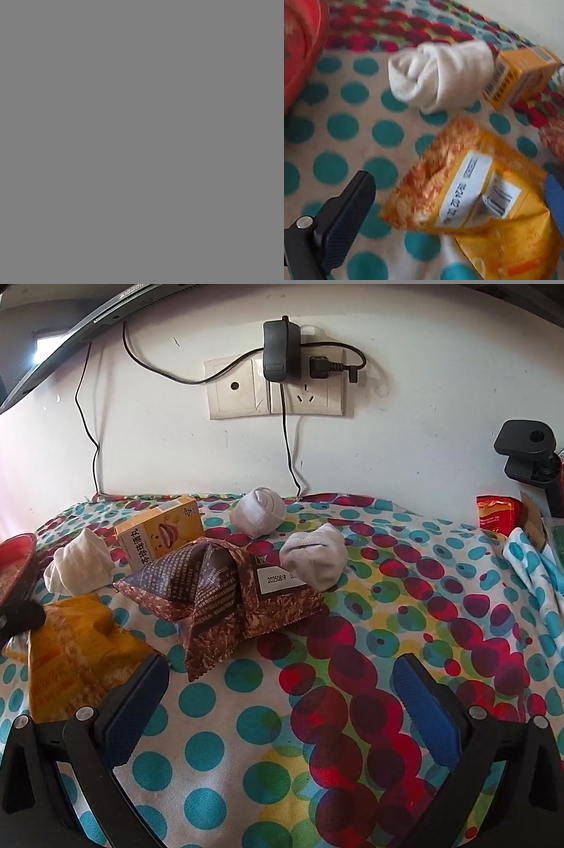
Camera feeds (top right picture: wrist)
Query: Camera distance of the yellow box @ (520, 75)?
Result: About 0.197 meters
Query: Camera distance of the rolled white sock @ (439, 75)?
Result: About 0.163 meters
Query: Camera distance of the yellow snack packet @ (482, 205)?
Result: About 0.111 meters
Query: Camera distance of the red basket @ (308, 55)?
Result: About 0.138 meters
Query: Before I do anything, I need to know how wide the rolled white sock @ (439, 75) is.
Result: About 0.051 meters
Query: What's the real length of the rolled white sock @ (439, 75), longest dimension?
Result: About 0.080 meters
